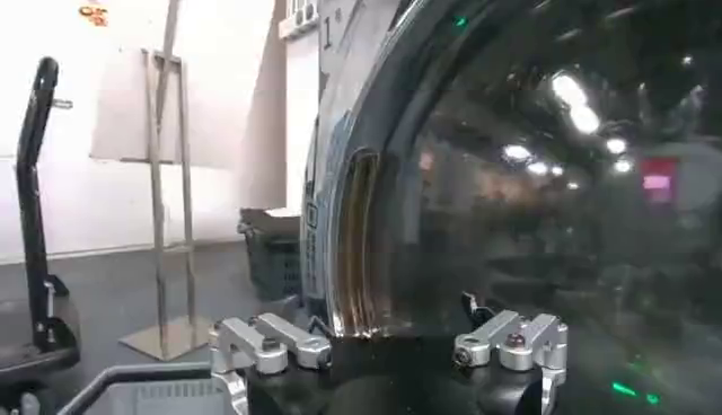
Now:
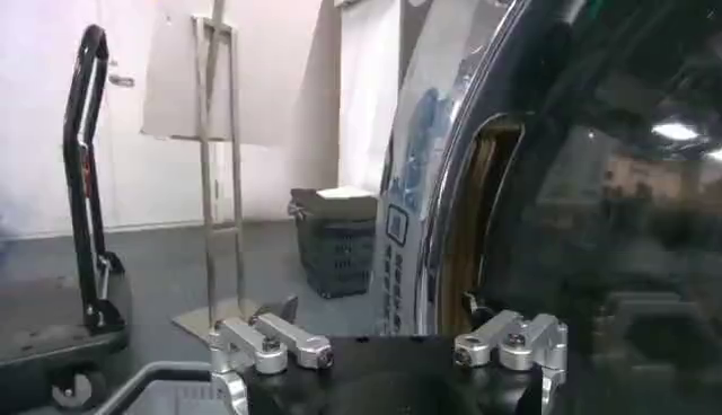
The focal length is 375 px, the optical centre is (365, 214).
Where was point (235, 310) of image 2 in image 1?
[186, 328]
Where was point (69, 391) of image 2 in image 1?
[15, 411]
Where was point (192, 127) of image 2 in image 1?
[142, 151]
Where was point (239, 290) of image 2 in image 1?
[190, 309]
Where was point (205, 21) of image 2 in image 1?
[156, 54]
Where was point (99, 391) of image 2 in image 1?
[47, 409]
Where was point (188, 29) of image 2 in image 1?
[140, 60]
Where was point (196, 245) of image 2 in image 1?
[145, 267]
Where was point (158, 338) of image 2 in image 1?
[107, 358]
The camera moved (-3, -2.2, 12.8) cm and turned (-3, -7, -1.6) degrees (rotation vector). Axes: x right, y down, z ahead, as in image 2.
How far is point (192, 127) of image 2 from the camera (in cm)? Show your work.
Same point in image 1: (142, 151)
Lens distortion: small
Without the rotation = (142, 151) rotated by (3, 7, 1.6) degrees = (200, 130)
Parallax in x = 200 - 192 = 8 px, too small to triangulate
Depth by eye ~ 127.3 cm
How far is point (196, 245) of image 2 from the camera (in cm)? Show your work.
Same point in image 1: (145, 267)
Lens distortion: small
Without the rotation = (145, 267) rotated by (3, 7, 1.6) degrees = (203, 239)
Parallax in x = 203 - 196 = 7 px, too small to triangulate
Depth by eye ~ 254.9 cm
